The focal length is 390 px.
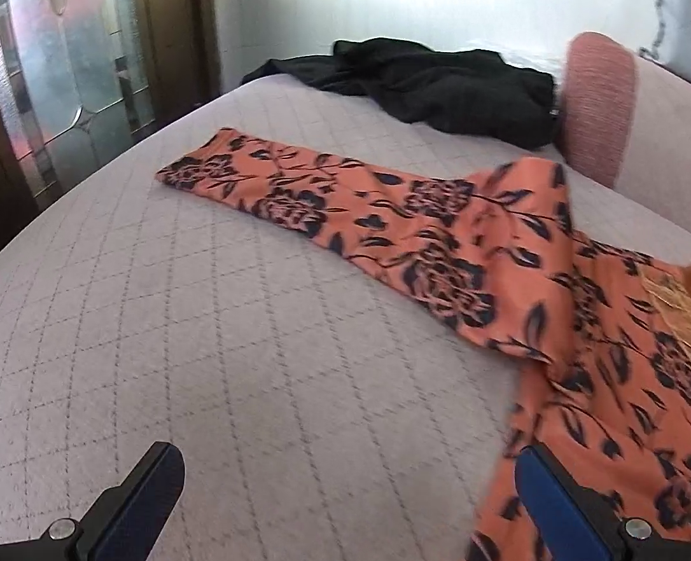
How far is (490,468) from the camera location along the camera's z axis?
16.6 cm

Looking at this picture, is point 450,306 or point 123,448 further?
point 450,306

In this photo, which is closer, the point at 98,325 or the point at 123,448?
the point at 123,448

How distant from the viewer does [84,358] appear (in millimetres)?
204

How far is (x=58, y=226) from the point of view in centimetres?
31.6

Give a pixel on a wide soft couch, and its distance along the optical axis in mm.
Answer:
(235, 341), 218 mm

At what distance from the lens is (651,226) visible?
0.39 metres

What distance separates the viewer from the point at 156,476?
8.1 centimetres

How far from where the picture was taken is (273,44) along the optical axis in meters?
0.90

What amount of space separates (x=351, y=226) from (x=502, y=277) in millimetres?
119

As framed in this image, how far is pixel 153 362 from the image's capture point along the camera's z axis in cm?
20.5

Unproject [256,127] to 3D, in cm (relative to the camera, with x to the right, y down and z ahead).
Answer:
(-11.0, -19.3, 45.2)

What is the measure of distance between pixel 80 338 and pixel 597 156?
63.4cm

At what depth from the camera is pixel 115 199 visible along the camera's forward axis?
1.133 feet

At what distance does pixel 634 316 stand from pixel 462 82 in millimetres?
340

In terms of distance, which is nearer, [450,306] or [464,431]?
[464,431]

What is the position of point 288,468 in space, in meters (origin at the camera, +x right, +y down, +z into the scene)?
(-0.027, 0.086, 0.164)

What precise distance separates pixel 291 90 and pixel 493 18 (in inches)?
19.01
